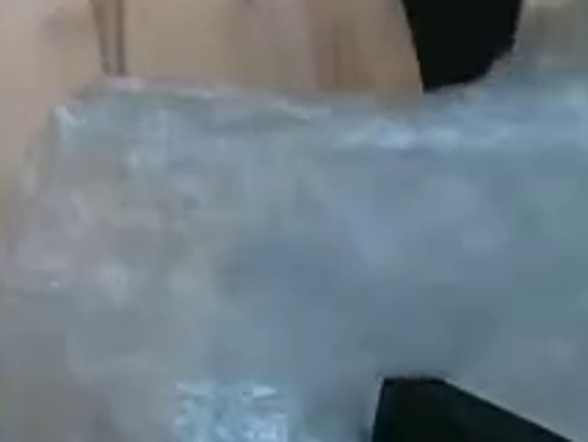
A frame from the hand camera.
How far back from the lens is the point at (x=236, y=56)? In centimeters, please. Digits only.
23.6
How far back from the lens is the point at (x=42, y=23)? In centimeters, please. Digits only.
23.9
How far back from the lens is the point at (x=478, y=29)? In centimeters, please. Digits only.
15.4
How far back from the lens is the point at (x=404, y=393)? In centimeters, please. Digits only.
10.7
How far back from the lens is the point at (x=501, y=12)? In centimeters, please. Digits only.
15.3
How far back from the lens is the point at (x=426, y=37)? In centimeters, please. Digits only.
15.7
